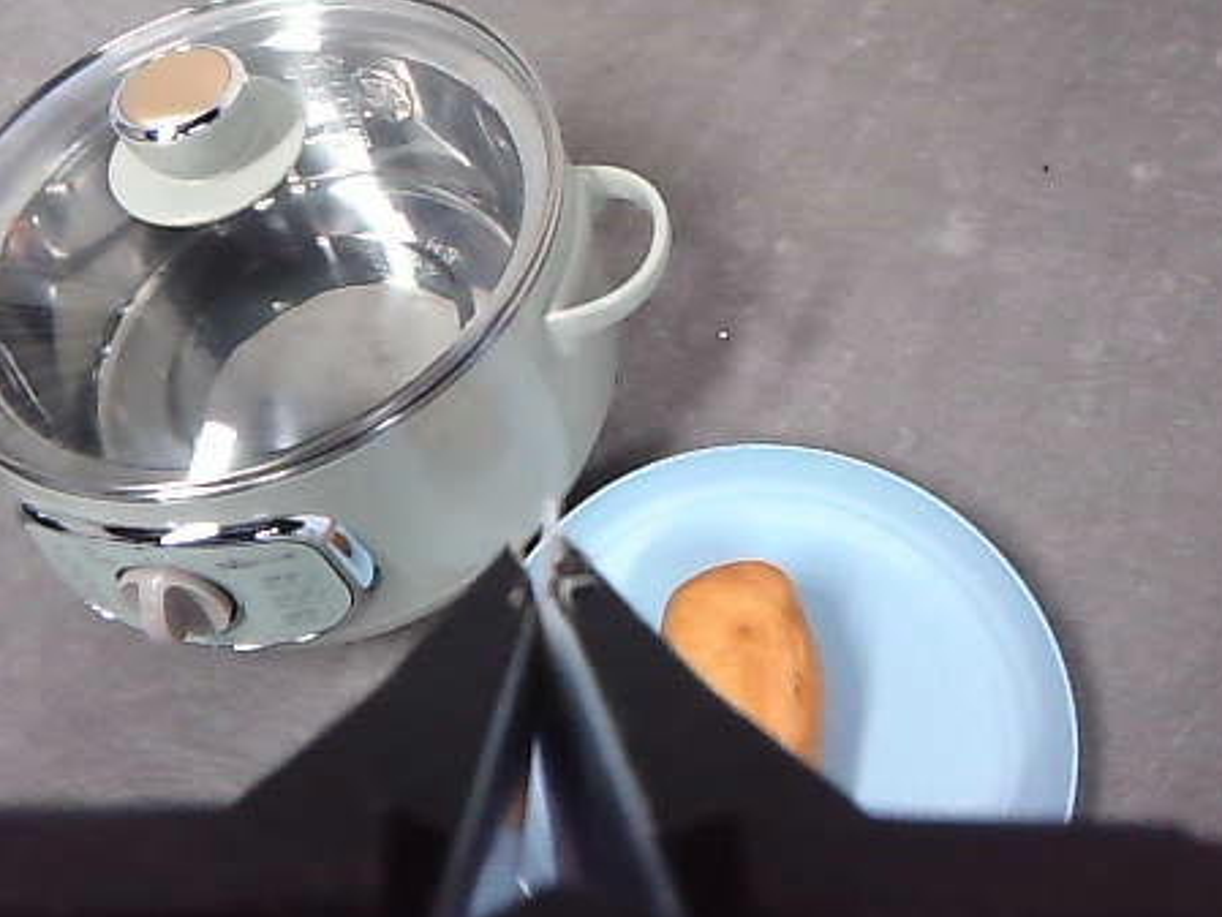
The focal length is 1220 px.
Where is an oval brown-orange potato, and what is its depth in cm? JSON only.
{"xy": [733, 619], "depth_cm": 40.2}
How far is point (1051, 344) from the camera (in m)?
0.50
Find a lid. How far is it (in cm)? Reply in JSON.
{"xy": [112, 333], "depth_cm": 51.0}
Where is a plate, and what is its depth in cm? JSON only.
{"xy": [951, 708], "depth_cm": 42.1}
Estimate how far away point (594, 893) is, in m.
0.09
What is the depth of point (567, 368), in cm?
43.4
